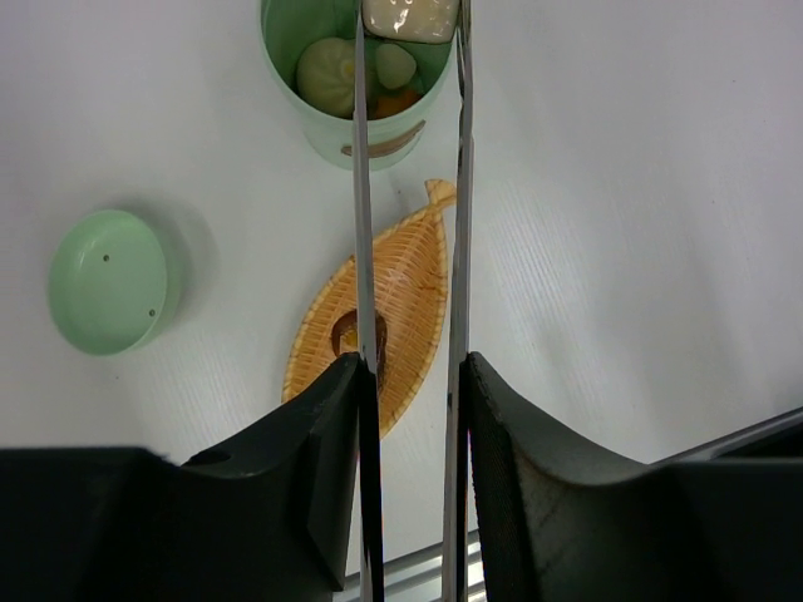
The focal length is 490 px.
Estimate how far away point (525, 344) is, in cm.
43.7
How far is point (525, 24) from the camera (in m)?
0.409
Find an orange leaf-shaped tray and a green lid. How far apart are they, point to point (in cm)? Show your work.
Orange leaf-shaped tray: pixel (410, 270), depth: about 40.4 cm
Green lid: pixel (113, 294), depth: about 40.0 cm
Difference across the image: about 24.6 cm
Depth difference = 40.4 - 40.0 = 0.4 cm
Distance = sqrt(difference across the image^2 + depth difference^2) = sqrt(24.6^2 + 0.4^2) = 24.6 cm
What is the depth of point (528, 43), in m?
0.411
